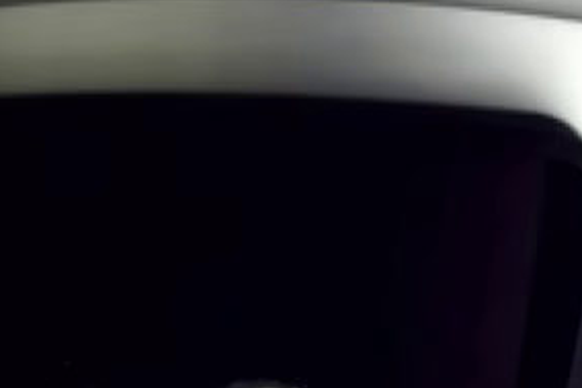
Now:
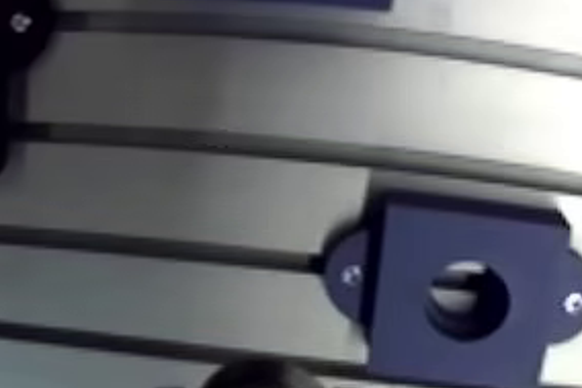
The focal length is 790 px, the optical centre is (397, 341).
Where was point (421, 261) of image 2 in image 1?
out of view
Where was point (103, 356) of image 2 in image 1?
out of view
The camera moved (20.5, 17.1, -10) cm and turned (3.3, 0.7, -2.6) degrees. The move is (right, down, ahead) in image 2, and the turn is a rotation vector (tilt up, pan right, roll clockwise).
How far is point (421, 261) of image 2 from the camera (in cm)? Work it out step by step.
Match in image 1: out of view, so can't triangulate
Depth ≈ 31.3 cm
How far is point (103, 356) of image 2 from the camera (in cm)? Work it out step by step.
Match in image 1: out of view, so can't triangulate
Depth ≈ 36.1 cm
